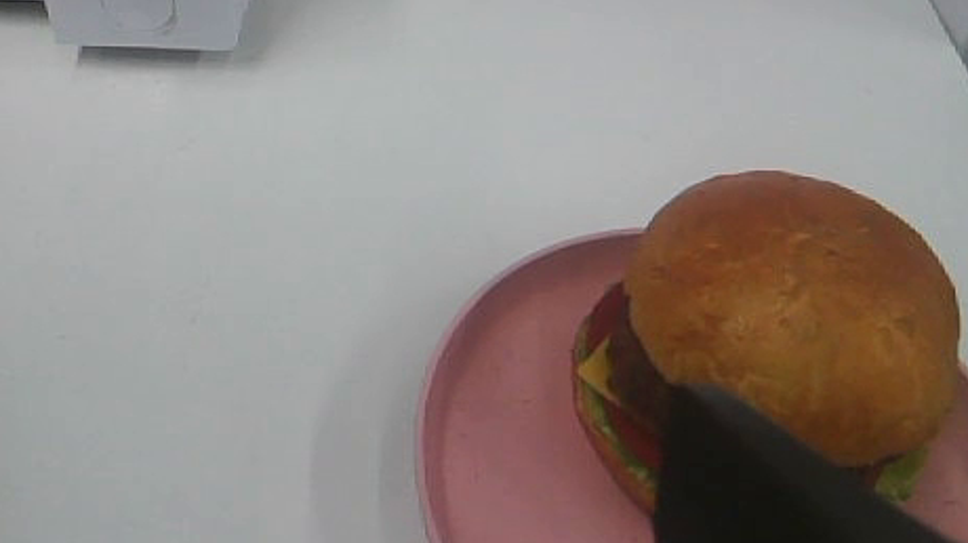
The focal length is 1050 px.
(1) What is the distance between the camera and the round pink plate seen at (503, 428)?
a: 36.7 cm
b: 22.9 cm
Solution: a
(2) Find the left/right offset of the round pink plate seen at (503, 428) relative to the tips of the gripper.
a: 6.3 cm to the left
b: 6.3 cm to the right
Solution: b
(3) The burger seen at (788, 310) closer than 34 cm to the fingertips?
a: No
b: Yes
Solution: b
